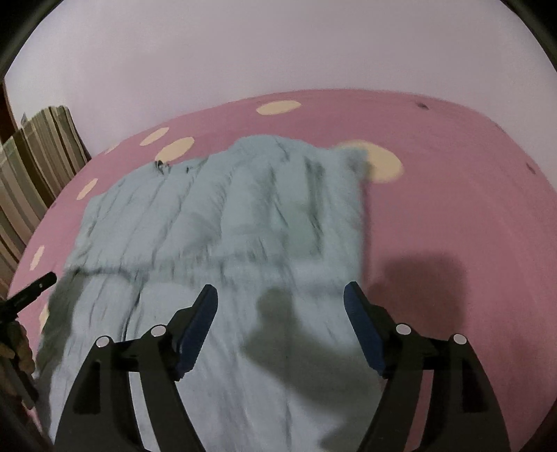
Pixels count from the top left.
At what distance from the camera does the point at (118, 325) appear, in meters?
0.153 m.
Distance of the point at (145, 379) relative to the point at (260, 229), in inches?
It's about 6.4 in.
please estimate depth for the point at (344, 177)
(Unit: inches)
8.9 in, roughly.
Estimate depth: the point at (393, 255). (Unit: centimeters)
I'd estimate 17.2 cm.
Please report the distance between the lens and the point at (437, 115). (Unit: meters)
Its depth is about 0.356 m.
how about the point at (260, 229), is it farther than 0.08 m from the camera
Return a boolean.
True
